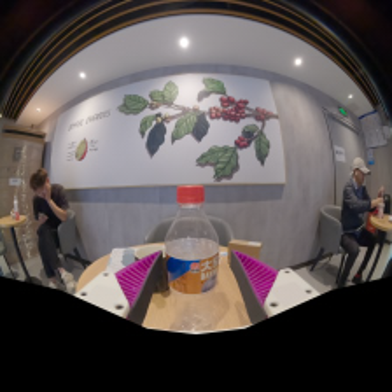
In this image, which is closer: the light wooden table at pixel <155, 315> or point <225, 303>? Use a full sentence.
Comparing the light wooden table at pixel <155, 315> with point <225, 303>, the nearer to the camera is the light wooden table at pixel <155, 315>.
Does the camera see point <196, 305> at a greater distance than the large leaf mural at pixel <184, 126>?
no
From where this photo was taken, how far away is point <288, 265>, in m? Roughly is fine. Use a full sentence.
Point <288, 265> sits 1.38 m from the camera.
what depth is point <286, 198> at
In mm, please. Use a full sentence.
Seen from the camera, point <286, 198> lies at a depth of 1334 mm.
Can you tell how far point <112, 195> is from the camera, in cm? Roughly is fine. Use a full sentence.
Point <112, 195> sits 139 cm from the camera.
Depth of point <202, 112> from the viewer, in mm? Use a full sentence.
From the lens, point <202, 112> is about 1285 mm away.
